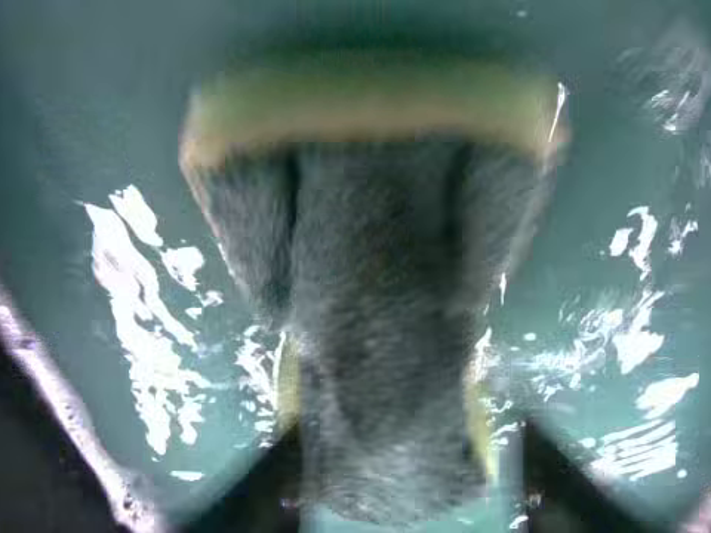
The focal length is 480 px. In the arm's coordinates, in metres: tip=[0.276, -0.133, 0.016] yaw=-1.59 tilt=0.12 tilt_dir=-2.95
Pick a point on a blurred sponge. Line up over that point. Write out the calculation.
Blurred sponge: pixel (378, 342)
Going straight down, the gripper lands at: (411, 437)
Error right in the image ≈ -0.006 m
Error up in the image ≈ 0.028 m
Image right, in the arm's axes = (cos(yaw), sin(yaw)) = (cos(-1.59), sin(-1.59)) = (-0.019, -1.000)
Image up, in the arm's axes = (-sin(yaw), cos(yaw)) = (1.000, -0.019)
Move = error right * image right + error up * image up = -0.006 * (-0.019, -1.000) + 0.028 * (1.000, -0.019) = (0.028, 0.005) m
Target = tip + move = (0.276, -0.133) + (0.028, 0.005) = (0.304, -0.128) m
Length of the move = sqrt(0.028^2 + 0.005^2) = 0.028 m
Lined up before the move (within 0.02 m)? 0.028 >= 0.02, so no
